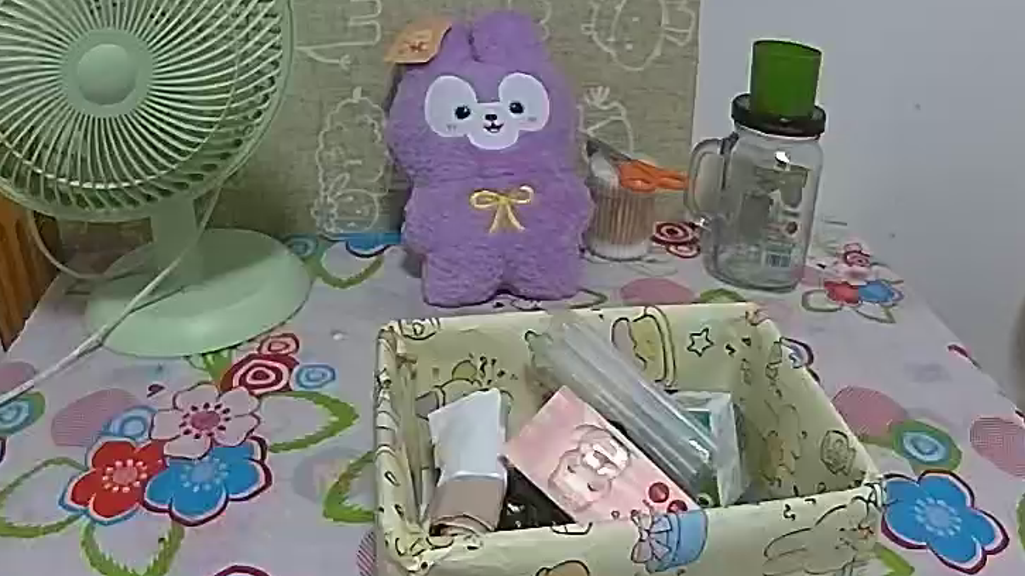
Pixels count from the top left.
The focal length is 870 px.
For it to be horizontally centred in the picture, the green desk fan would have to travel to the right.
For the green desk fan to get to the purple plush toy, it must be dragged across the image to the right.
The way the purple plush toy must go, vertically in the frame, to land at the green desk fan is up.
